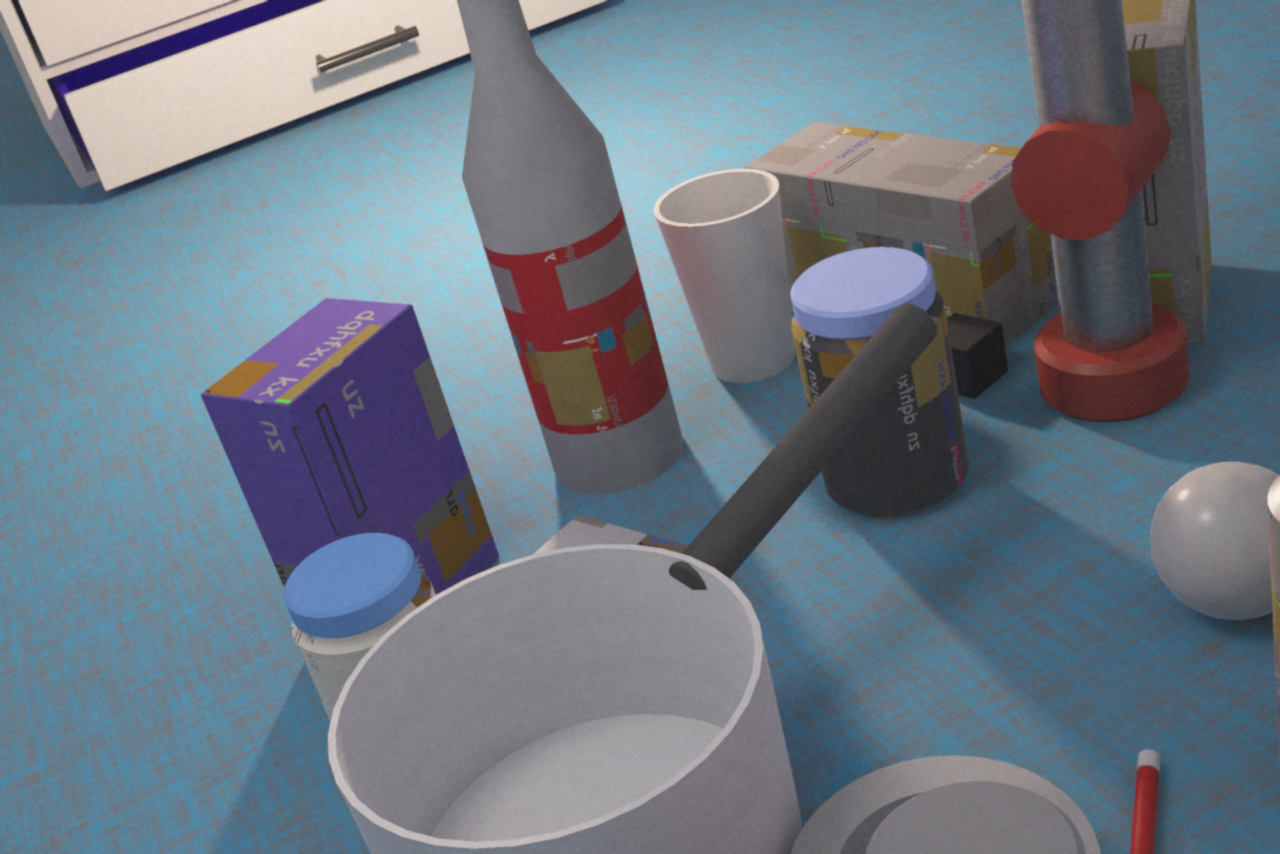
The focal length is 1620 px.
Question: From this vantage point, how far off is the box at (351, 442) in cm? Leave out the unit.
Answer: 76.3

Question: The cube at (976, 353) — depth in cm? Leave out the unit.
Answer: 87.9

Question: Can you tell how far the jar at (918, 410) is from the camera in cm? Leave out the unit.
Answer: 77.9

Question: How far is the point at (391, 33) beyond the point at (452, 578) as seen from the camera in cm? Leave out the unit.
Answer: 75.1

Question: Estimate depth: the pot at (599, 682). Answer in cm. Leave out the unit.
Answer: 72.0

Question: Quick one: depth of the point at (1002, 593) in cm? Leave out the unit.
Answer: 74.5

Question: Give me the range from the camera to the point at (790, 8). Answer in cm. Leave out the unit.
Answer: 155.0

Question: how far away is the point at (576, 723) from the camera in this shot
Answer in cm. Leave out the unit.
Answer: 73.0

